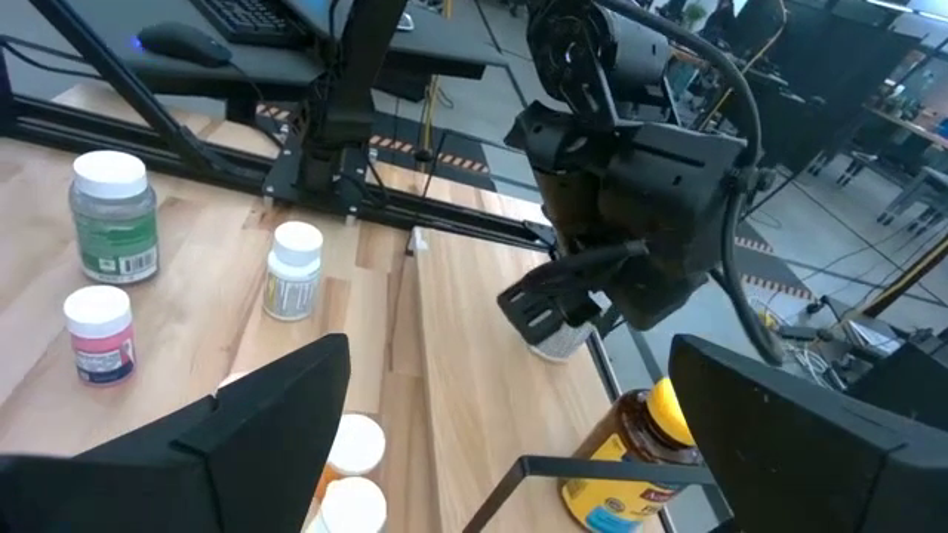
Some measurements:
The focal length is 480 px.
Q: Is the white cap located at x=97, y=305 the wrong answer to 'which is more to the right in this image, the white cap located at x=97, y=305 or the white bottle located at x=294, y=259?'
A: yes
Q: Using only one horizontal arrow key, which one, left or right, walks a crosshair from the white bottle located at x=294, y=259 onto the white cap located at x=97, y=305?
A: left
